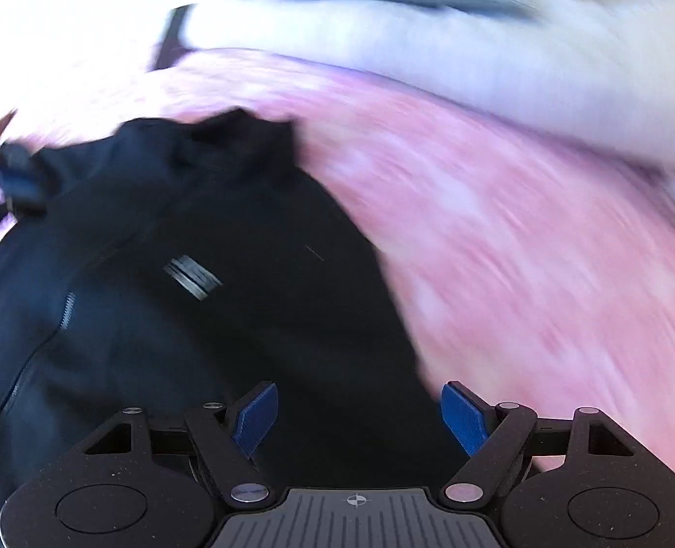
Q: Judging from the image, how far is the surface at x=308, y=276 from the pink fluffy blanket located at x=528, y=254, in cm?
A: ~19.5cm.
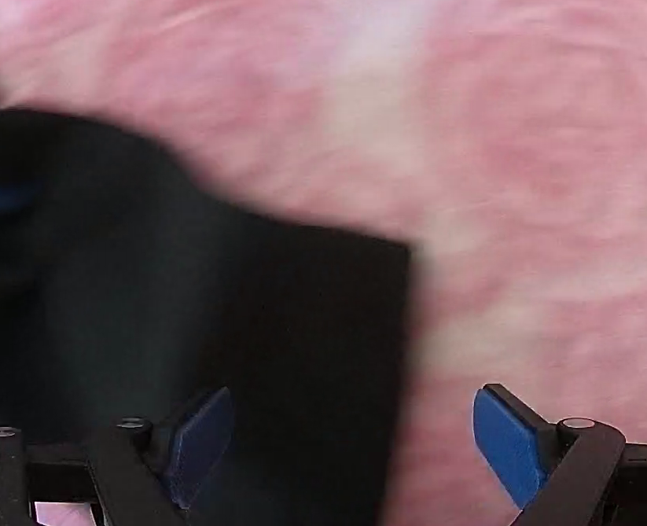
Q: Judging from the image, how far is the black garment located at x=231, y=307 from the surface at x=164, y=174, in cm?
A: ~6.4cm.
